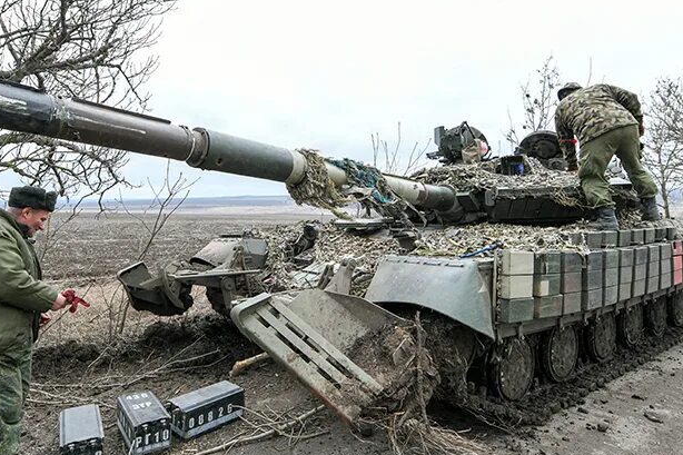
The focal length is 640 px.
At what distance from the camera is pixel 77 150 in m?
5.87

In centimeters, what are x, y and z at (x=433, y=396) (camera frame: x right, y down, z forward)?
(66, 121, 473)

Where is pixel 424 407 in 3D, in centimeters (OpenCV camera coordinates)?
(49, 106, 388)

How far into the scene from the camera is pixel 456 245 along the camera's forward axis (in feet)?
16.4

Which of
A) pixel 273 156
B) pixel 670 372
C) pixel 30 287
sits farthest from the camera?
pixel 670 372

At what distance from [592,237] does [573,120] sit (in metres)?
1.49

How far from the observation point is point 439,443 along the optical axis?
13.1 ft

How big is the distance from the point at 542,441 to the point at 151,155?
333 cm

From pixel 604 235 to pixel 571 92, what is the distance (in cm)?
201

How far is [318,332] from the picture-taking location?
13.8ft

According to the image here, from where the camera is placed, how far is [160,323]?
717 centimetres

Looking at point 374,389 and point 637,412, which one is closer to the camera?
point 374,389

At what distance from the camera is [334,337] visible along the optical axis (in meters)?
4.20

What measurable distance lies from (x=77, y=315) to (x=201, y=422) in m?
4.57

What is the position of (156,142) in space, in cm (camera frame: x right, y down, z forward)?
(-98, -45, 334)

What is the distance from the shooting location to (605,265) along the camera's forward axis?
5444mm

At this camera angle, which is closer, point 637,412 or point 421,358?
point 421,358

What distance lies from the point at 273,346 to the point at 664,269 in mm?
4657

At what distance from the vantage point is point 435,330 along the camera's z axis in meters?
4.26

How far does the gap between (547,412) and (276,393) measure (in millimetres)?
2196

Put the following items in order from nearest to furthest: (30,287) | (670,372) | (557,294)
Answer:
(30,287)
(557,294)
(670,372)

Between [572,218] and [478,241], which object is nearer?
[478,241]

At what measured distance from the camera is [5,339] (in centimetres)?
339
